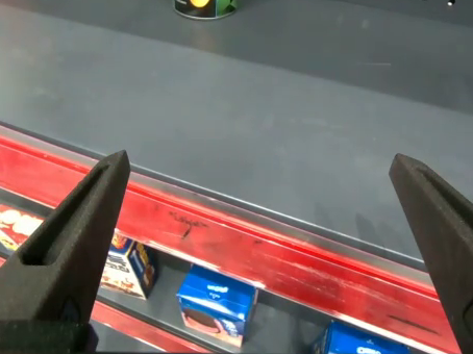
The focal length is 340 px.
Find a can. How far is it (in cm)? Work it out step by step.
Pixel: (203, 2)
Edge pixels: (173, 3), (235, 3)
Span in the image = 235 - 173 = 62 px
Actual span ~ 6.0 cm
Distance from the camera = focal length * actual span / span in the image = 340 * 6.0 / 62 = 32.9 cm
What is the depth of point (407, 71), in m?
0.286
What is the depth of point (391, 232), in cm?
18.9
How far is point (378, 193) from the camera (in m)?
0.206
